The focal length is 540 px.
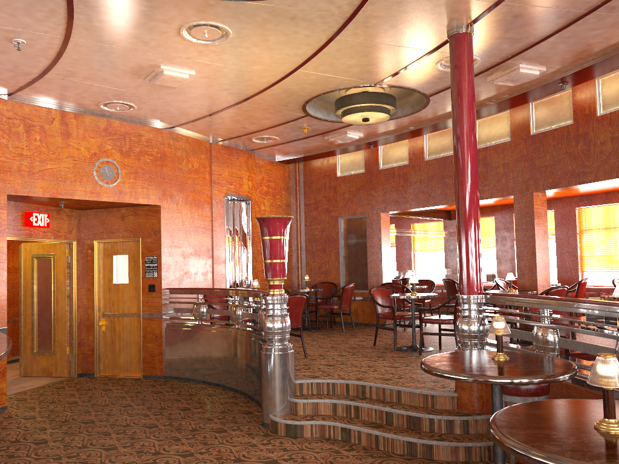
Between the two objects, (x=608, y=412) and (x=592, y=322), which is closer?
(x=608, y=412)

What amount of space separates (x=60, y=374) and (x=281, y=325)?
444cm

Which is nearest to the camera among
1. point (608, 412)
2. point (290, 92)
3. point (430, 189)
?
point (608, 412)

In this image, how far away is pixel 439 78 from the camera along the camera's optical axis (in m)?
6.05

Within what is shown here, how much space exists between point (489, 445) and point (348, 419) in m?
1.27

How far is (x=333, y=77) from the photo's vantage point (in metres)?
5.92

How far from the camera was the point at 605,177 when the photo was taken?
636cm

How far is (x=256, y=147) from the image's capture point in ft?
30.4

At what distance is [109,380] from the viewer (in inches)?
297

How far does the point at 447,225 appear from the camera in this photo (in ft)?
38.2

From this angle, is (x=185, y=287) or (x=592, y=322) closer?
(x=592, y=322)

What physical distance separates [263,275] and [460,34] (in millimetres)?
6032

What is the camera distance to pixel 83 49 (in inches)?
196

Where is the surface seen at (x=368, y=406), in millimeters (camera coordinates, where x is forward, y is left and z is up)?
(4822, -530, -1502)

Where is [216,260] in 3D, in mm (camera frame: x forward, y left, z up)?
(8575, 1494, -340)

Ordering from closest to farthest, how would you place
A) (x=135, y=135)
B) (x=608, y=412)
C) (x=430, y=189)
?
(x=608, y=412)
(x=135, y=135)
(x=430, y=189)

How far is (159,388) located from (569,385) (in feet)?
16.6

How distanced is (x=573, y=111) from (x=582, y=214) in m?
3.49

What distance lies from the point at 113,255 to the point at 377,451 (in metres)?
5.13

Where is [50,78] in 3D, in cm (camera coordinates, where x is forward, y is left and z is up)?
(571, 276, 172)

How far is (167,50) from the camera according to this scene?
199 inches

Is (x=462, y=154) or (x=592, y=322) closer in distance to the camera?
(x=592, y=322)

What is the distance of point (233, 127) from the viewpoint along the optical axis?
311 inches
